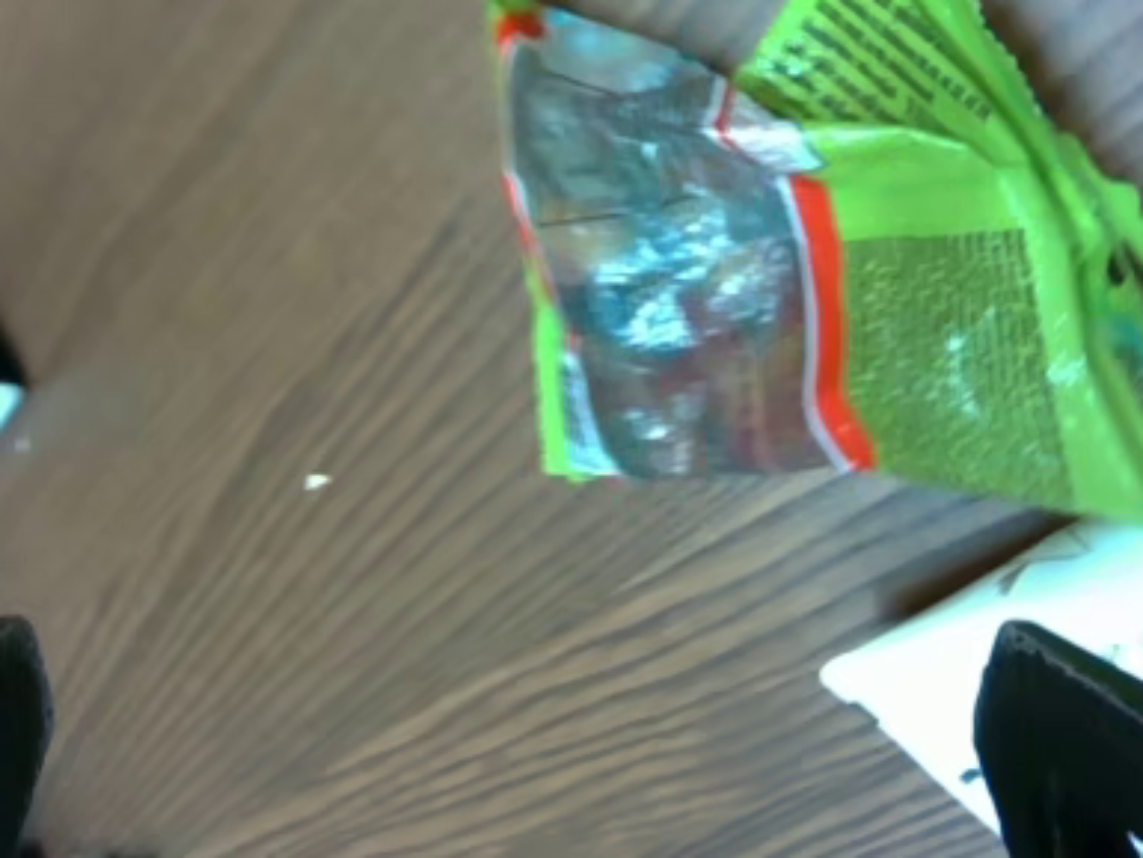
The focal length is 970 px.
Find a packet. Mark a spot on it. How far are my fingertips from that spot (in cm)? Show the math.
Where the fingertips would meet: at (506, 673), depth: about 9.5 cm
Packet: at (835, 250), depth: about 21.7 cm
Forward = object depth - fingertip depth = 21.7 - 9.5 = 12.2 cm
Right of the fingertips: about 7.4 cm
Down from the fingertips: about -5.0 cm
Straight-line distance = sqrt(forward^2 + right^2 + down^2) = sqrt(12.2^2 + 7.4^2 + (-5.0)^2) = 15.1 cm
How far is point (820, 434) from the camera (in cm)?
22.4
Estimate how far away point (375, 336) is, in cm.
32.1
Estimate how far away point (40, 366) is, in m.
0.43
